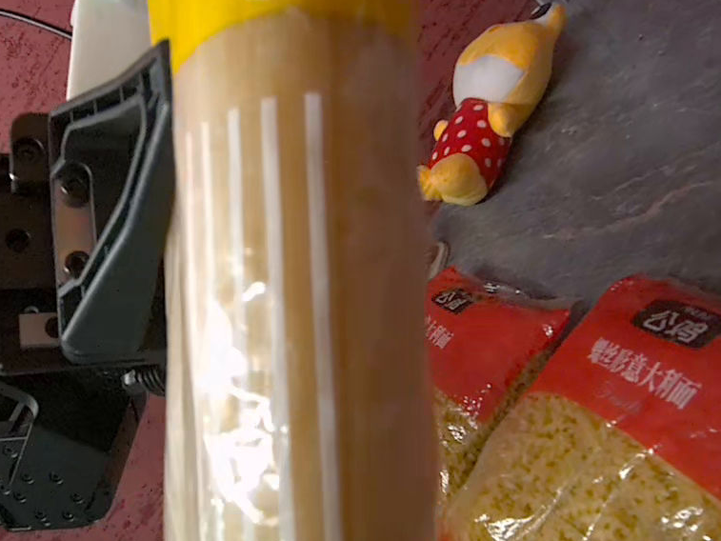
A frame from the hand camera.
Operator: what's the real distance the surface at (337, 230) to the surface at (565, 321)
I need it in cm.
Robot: 37.4 cm.
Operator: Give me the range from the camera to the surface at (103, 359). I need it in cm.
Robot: 16.4 cm.
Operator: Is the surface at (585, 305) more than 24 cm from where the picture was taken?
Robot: Yes.
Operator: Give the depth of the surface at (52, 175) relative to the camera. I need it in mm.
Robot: 166 mm.
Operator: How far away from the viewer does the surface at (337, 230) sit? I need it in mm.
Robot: 78 mm.
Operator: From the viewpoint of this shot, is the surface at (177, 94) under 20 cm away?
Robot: Yes.
